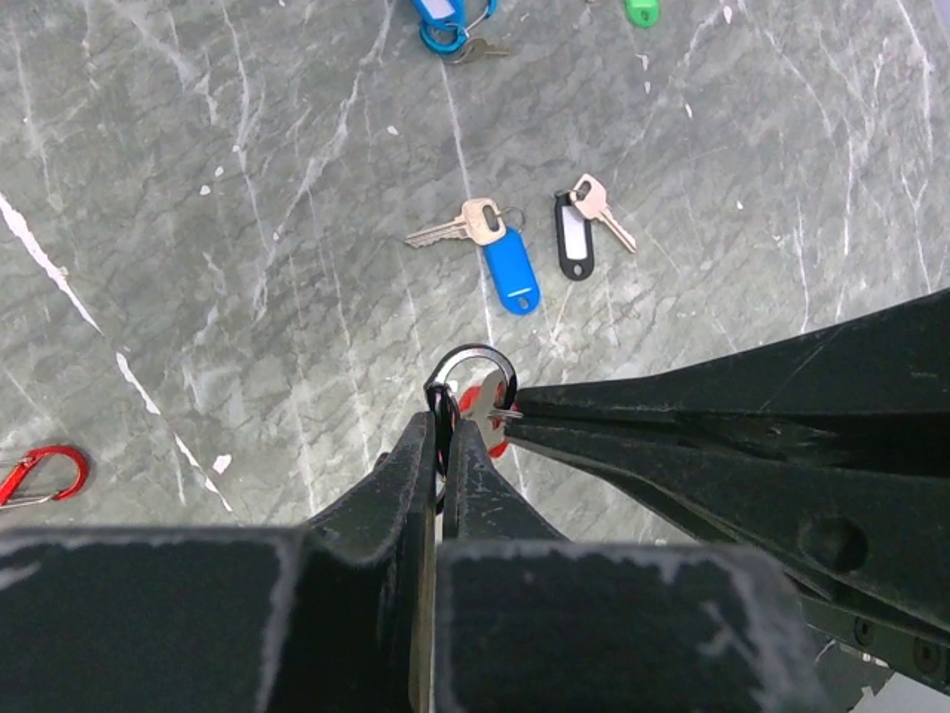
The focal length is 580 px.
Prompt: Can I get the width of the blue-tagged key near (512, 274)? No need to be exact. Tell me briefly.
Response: Around 2 cm, I'd say.

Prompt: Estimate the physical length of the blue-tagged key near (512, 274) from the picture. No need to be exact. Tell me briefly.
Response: Roughly 4 cm.

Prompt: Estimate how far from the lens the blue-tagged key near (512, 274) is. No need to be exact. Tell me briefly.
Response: Estimated at 30 cm.

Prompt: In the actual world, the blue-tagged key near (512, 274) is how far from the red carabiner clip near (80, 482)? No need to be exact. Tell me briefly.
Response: Straight line: 22 cm.

